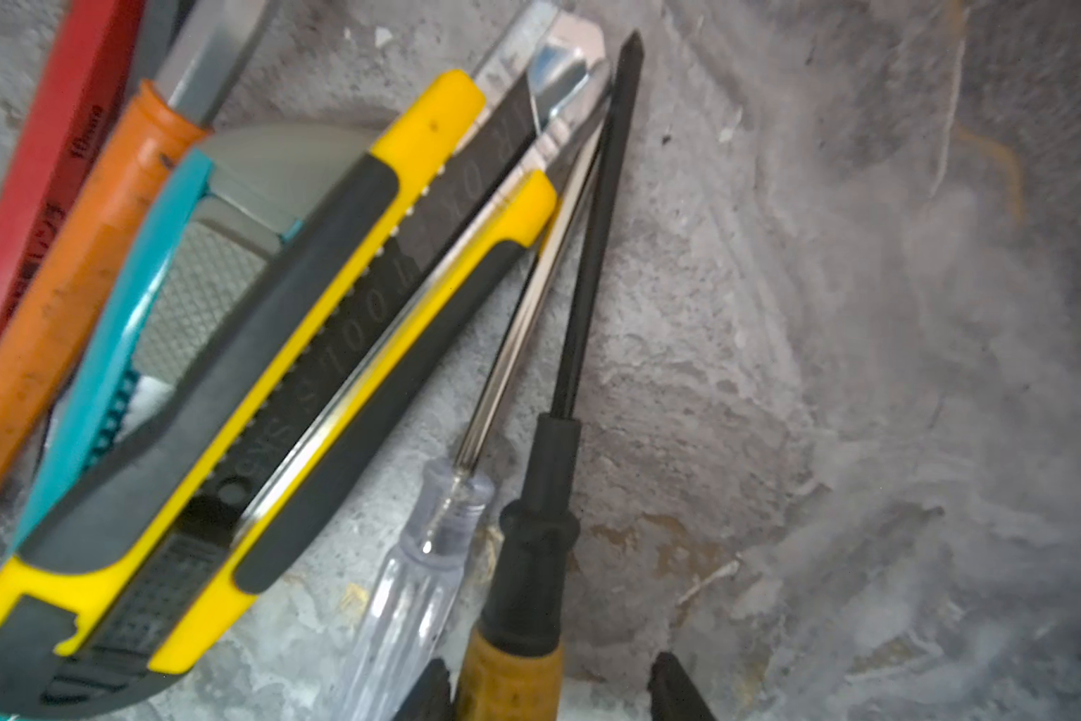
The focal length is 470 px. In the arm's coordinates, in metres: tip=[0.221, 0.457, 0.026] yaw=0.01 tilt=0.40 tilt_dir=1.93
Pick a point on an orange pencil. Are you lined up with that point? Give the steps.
Orange pencil: pixel (46, 329)
Going straight down, the gripper lands at: (538, 684)
Error right in the picture ~ -0.094 m
Error up in the picture ~ 0.067 m
Picture right, in the arm's axes = (cos(yaw), sin(yaw)) = (cos(0.01), sin(0.01)) = (1.000, 0.010)
Picture up, in the arm's axes = (-sin(yaw), cos(yaw)) = (-0.010, 1.000)
Move = error right * picture right + error up * picture up = -0.094 * (1.000, 0.010) + 0.067 * (-0.010, 1.000) = (-0.095, 0.066) m
Target = tip + move = (0.221, 0.457) + (-0.095, 0.066) = (0.126, 0.523) m
Length of the move = sqrt((-0.095)**2 + 0.066**2) = 0.116 m
Lined up (within 0.02 m)? 0.116 >= 0.02, so no
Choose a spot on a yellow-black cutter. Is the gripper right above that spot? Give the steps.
Yellow-black cutter: pixel (251, 410)
Going straight down, the gripper lands at: (538, 684)
Error right in the picture ~ -0.048 m
Error up in the picture ~ 0.052 m
Picture right, in the arm's axes = (cos(yaw), sin(yaw)) = (cos(0.01), sin(0.01)) = (1.000, 0.010)
Picture up, in the arm's axes = (-sin(yaw), cos(yaw)) = (-0.010, 1.000)
Move = error right * picture right + error up * picture up = -0.048 * (1.000, 0.010) + 0.052 * (-0.010, 1.000) = (-0.049, 0.052) m
Target = tip + move = (0.221, 0.457) + (-0.049, 0.052) = (0.172, 0.509) m
Length of the move = sqrt((-0.049)**2 + 0.052**2) = 0.071 m
Lined up (within 0.02 m)? 0.071 >= 0.02, so no
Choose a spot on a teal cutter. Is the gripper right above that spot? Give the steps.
Teal cutter: pixel (120, 315)
Going straight down, the gripper lands at: (538, 684)
Error right in the picture ~ -0.073 m
Error up in the picture ~ 0.069 m
Picture right, in the arm's axes = (cos(yaw), sin(yaw)) = (cos(0.01), sin(0.01)) = (1.000, 0.010)
Picture up, in the arm's axes = (-sin(yaw), cos(yaw)) = (-0.010, 1.000)
Move = error right * picture right + error up * picture up = -0.073 * (1.000, 0.010) + 0.069 * (-0.010, 1.000) = (-0.074, 0.068) m
Target = tip + move = (0.221, 0.457) + (-0.074, 0.068) = (0.147, 0.525) m
Length of the move = sqrt((-0.074)**2 + 0.068**2) = 0.100 m
Lined up (within 0.02 m)? 0.100 >= 0.02, so no
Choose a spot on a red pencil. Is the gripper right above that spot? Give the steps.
Red pencil: pixel (25, 220)
Going straight down, the gripper lands at: (538, 684)
Error right in the picture ~ -0.112 m
Error up in the picture ~ 0.090 m
Picture right, in the arm's axes = (cos(yaw), sin(yaw)) = (cos(0.01), sin(0.01)) = (1.000, 0.010)
Picture up, in the arm's axes = (-sin(yaw), cos(yaw)) = (-0.010, 1.000)
Move = error right * picture right + error up * picture up = -0.112 * (1.000, 0.010) + 0.090 * (-0.010, 1.000) = (-0.113, 0.089) m
Target = tip + move = (0.221, 0.457) + (-0.113, 0.089) = (0.108, 0.546) m
Length of the move = sqrt((-0.113)**2 + 0.089**2) = 0.144 m
Lined up (within 0.02 m)? 0.144 >= 0.02, so no
